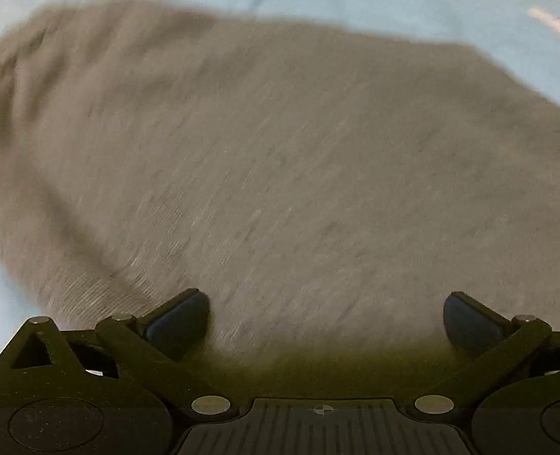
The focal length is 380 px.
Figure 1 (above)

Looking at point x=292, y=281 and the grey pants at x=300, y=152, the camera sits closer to point x=292, y=281.
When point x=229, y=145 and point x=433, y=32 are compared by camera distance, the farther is point x=433, y=32.
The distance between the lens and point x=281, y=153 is 17 centimetres.
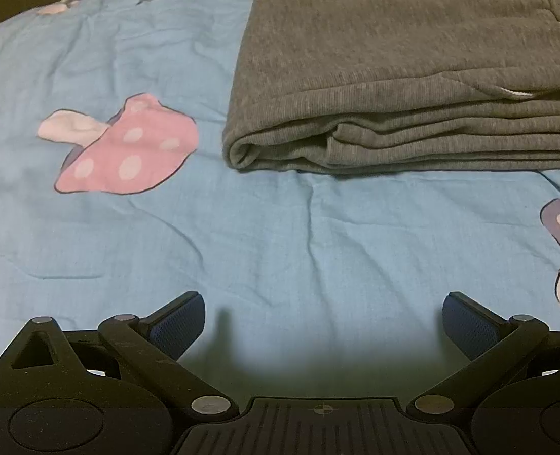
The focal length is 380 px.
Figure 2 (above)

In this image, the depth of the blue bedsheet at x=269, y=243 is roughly 20 centimetres.
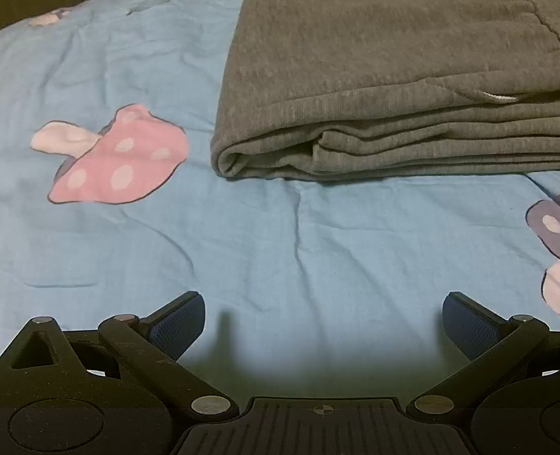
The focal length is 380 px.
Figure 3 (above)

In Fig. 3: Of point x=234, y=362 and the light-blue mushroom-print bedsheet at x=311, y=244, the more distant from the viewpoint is the light-blue mushroom-print bedsheet at x=311, y=244.
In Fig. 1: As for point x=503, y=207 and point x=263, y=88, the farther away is point x=263, y=88.
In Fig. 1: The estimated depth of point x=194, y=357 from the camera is 14 centimetres.
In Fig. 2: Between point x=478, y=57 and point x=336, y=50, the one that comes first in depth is point x=478, y=57.
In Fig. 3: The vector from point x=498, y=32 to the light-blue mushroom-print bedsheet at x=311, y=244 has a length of 21 centimetres.
